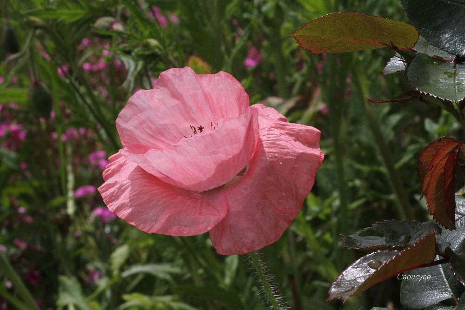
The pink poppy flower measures 0.07 m across.
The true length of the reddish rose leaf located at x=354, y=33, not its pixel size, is 0.04 m.
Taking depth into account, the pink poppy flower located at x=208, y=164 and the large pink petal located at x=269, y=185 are 0.02 m apart.
